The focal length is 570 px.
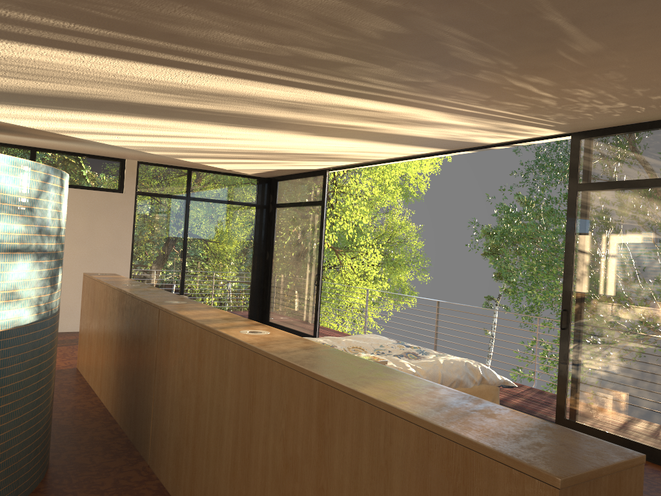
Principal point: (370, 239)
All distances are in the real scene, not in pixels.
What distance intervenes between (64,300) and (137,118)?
623 cm

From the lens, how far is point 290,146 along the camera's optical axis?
14.6 feet

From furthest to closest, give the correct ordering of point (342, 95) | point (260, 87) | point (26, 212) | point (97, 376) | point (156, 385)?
point (97, 376) → point (156, 385) → point (26, 212) → point (342, 95) → point (260, 87)

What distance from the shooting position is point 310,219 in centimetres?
842

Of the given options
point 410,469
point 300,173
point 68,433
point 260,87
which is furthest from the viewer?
point 300,173

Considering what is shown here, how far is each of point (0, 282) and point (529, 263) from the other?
917 cm

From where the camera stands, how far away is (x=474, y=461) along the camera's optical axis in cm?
130

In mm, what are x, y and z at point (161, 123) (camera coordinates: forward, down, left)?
(2801, -571, 1024)

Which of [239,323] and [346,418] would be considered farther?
[239,323]

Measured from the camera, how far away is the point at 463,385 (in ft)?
13.2

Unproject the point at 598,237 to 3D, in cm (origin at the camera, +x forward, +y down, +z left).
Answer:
(455, -2, -181)

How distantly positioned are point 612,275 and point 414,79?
3.00 meters

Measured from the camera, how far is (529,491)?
1173 mm

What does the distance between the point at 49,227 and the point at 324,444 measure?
209 cm

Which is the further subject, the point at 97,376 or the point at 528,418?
the point at 97,376

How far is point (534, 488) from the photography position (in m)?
1.16

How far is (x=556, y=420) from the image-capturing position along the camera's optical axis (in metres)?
4.76

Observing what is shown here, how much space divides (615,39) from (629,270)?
298 cm

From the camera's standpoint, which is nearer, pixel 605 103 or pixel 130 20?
pixel 130 20

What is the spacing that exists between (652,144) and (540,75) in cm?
248

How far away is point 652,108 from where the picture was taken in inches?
136

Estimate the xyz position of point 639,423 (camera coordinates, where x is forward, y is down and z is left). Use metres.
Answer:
(4.18, 1.35, -1.97)

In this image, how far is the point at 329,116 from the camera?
9.67ft
